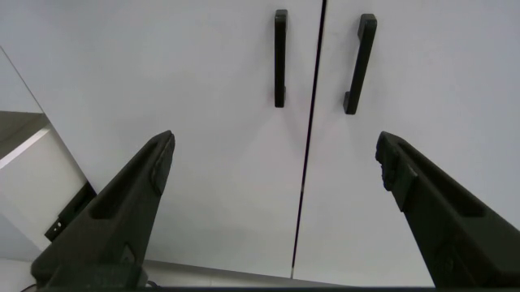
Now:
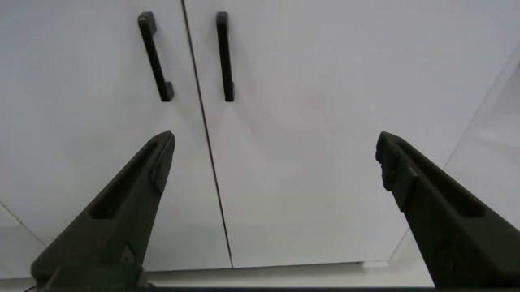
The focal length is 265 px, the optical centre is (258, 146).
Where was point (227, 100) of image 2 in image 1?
[347, 112]
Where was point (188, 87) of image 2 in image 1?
[302, 93]
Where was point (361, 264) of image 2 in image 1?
out of view
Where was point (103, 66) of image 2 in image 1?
[220, 64]
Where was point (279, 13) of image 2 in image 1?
[435, 19]
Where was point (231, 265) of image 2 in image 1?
[291, 276]
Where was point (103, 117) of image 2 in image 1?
[205, 116]
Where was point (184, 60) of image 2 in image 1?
[307, 64]
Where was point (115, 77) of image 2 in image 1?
[229, 77]
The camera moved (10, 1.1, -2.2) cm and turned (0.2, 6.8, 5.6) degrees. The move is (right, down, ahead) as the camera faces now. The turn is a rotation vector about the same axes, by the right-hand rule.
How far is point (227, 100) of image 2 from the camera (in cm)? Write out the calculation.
Same point in image 1: (347, 112)
Lens distortion: small
With the camera's turn undone = (347, 112) rotated by (-0.2, -6.8, -5.6) degrees = (310, 107)
Parallax in x = 310 - 227 = 83 px
Pixels from centre = 310 - 258 = 52 px
Depth = (focal length * move right - pixels from centre * move ahead) / parallax = (265 * 10 - 52 * (-2.2)) / 83 = (2650 - (-114.4)) / 83 = 2764.4 / 83 = 33.3 cm
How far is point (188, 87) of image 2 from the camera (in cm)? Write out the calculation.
Same point in image 1: (302, 93)
Lens distortion: small
With the camera's turn undone = (302, 93) rotated by (-0.2, -6.8, -5.6) degrees = (265, 92)
Parallax in x = 265 - 188 = 77 px
Pixels from centre = 265 - 258 = 7 px
Depth = (focal length * move right - pixels from centre * move ahead) / parallax = (265 * 10 - 7 * (-2.2)) / 77 = (2650 - (-15.4)) / 77 = 2665.4 / 77 = 34.6 cm
